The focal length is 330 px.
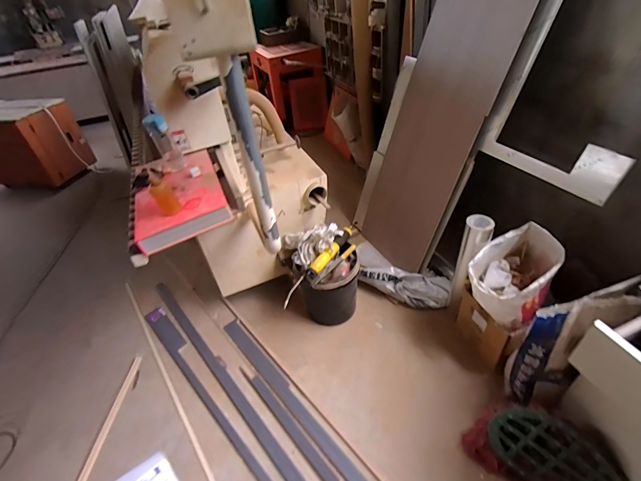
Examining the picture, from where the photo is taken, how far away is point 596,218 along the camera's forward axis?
4.375 ft

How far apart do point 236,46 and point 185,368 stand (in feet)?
4.877

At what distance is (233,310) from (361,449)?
35.98 inches

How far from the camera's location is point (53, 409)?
1587 mm

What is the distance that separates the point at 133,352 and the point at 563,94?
2.323 meters

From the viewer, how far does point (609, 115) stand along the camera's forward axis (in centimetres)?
124.6

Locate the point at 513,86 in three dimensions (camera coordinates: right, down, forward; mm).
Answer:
(763, -607, 1322)

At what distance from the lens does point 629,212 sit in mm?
1216

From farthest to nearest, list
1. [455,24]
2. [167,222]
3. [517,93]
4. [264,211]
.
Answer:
[455,24] > [517,93] > [264,211] > [167,222]

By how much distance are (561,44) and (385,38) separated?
110.2 centimetres

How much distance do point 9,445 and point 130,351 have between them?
0.564 meters

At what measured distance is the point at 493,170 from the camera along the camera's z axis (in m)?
1.791

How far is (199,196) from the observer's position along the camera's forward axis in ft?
3.487

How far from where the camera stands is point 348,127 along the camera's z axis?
2468 millimetres

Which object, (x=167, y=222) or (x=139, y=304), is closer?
(x=167, y=222)

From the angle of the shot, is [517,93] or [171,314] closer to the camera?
[517,93]

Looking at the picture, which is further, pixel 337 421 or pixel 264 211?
pixel 337 421

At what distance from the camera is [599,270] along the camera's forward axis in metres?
1.316

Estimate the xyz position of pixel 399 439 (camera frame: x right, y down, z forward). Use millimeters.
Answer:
(307, 773, 1298)

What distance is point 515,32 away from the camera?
4.217 ft

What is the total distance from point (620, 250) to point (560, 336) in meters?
0.500

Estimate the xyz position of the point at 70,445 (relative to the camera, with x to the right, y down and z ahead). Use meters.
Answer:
(-1.092, 0.898, 1.462)

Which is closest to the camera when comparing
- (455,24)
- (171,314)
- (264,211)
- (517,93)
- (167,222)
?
(167,222)
